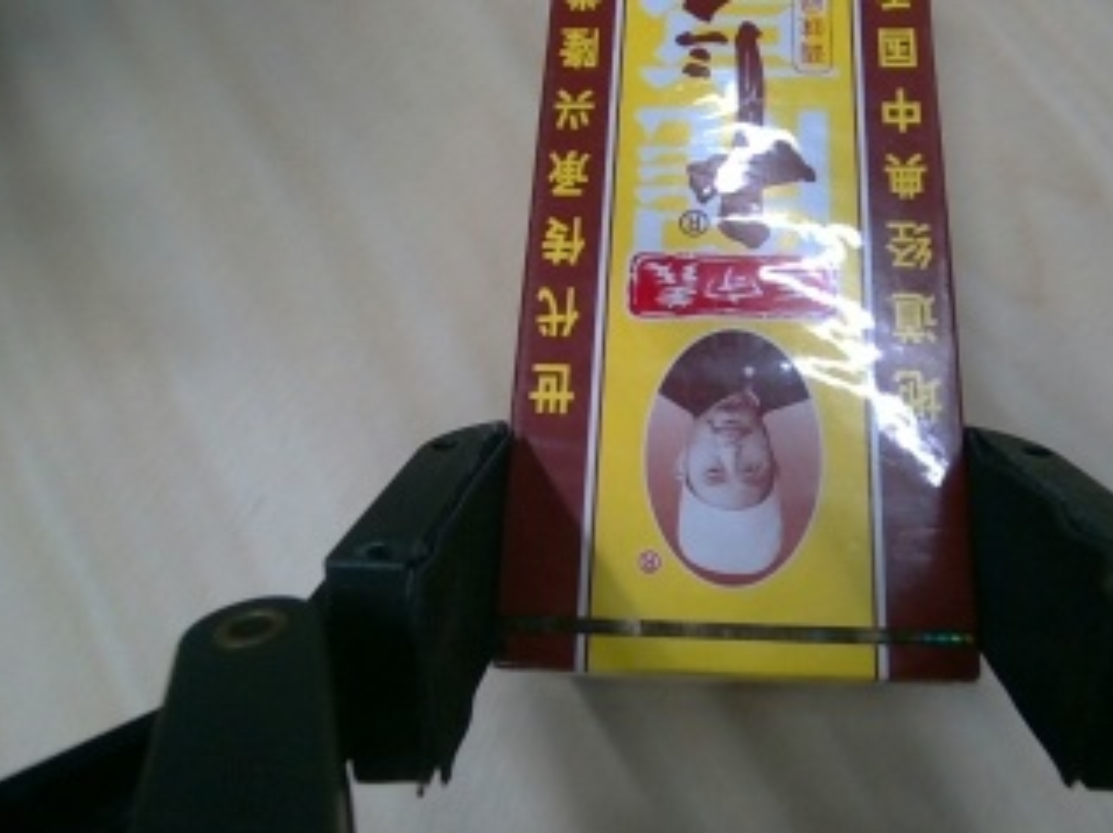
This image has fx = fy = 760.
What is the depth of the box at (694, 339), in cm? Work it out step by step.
Physical size ≈ 5.0 cm
Edge pixels: (523, 339), (953, 339)
Apparent size = 953 - 523 = 430 px
Depth = focal length × physical size / apparent size = 760 × 5.0 / 430 = 8.8 cm
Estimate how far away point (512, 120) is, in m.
0.14
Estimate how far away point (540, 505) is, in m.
0.09
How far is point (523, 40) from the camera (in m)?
0.15
